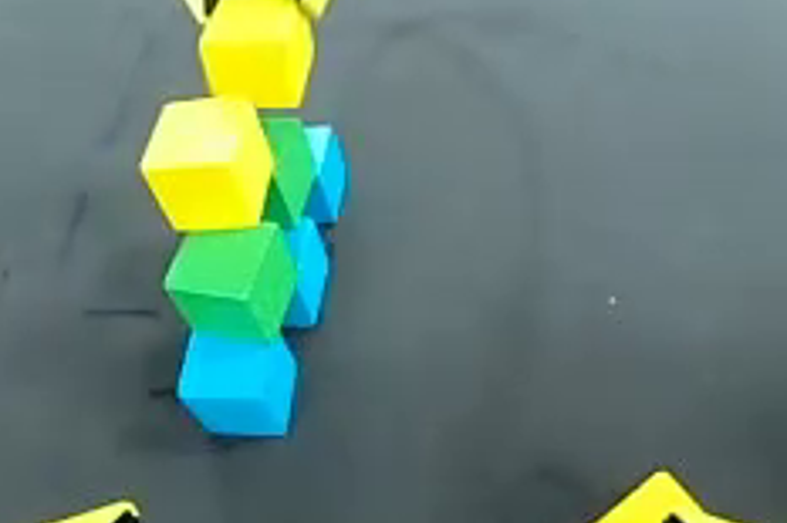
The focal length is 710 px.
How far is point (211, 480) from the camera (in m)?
0.237
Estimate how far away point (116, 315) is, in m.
0.287
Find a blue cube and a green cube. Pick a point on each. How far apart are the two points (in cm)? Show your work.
Blue cube: pixel (241, 379), depth ≈ 22.4 cm
Green cube: pixel (234, 278), depth ≈ 21.3 cm
Offset in the image plane ≈ 3.3 cm
Depth offset = 22.4 - 21.3 = 1.1 cm
Distance = sqrt(offset in the image plane^2 + depth offset^2) = sqrt(3.3^2 + 1.1^2) = 3.5 cm
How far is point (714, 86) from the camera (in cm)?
32.0
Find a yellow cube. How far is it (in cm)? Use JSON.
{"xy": [211, 160], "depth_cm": 20.3}
